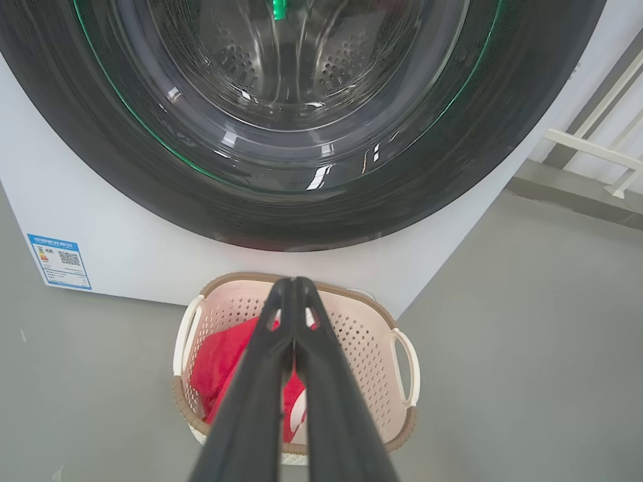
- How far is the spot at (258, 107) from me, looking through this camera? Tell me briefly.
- In this image, the depth of the spot at (258, 107) is roughly 14.9 in.
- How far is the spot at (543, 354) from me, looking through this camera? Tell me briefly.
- In this image, the depth of the spot at (543, 354) is roughly 32.8 in.
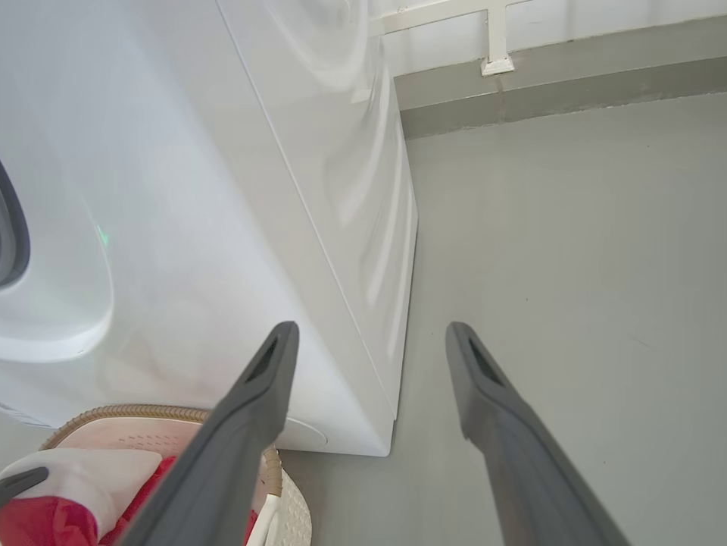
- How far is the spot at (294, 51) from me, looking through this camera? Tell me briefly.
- In this image, the depth of the spot at (294, 51) is roughly 9.3 in.
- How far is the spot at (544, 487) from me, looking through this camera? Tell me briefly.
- In this image, the depth of the spot at (544, 487) is roughly 2.3 in.
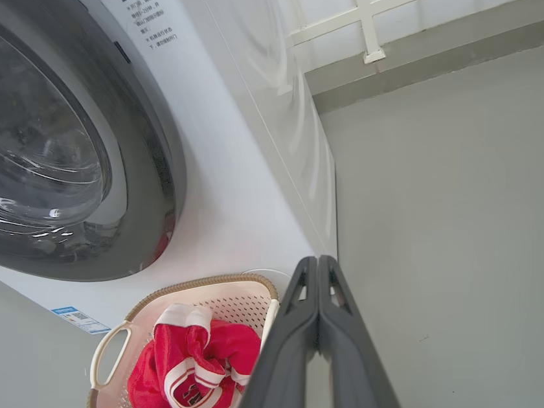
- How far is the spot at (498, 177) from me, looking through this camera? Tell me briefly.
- In this image, the depth of the spot at (498, 177) is roughly 25.2 in.
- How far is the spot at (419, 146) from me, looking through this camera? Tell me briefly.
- In this image, the depth of the spot at (419, 146) is roughly 33.1 in.
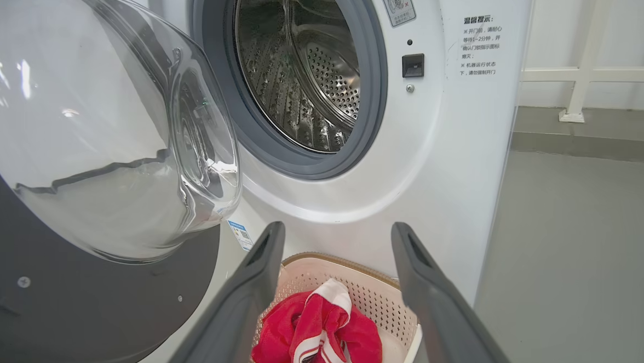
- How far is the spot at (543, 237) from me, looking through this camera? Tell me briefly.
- In this image, the depth of the spot at (543, 237) is roughly 25.2 in.
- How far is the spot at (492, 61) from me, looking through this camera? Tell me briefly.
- In this image, the depth of the spot at (492, 61) is roughly 9.5 in.
